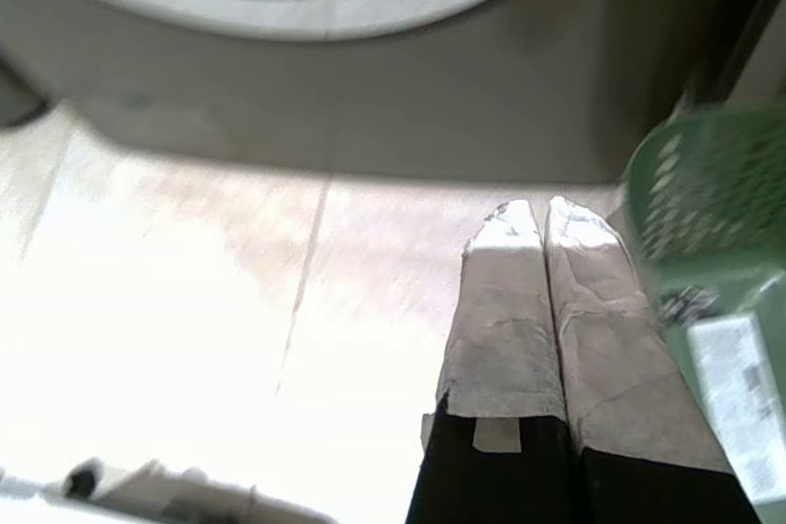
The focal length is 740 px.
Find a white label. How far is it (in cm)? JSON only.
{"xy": [733, 366], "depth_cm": 79.8}
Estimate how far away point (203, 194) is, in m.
0.876
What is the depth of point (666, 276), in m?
0.808
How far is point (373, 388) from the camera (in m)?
0.792
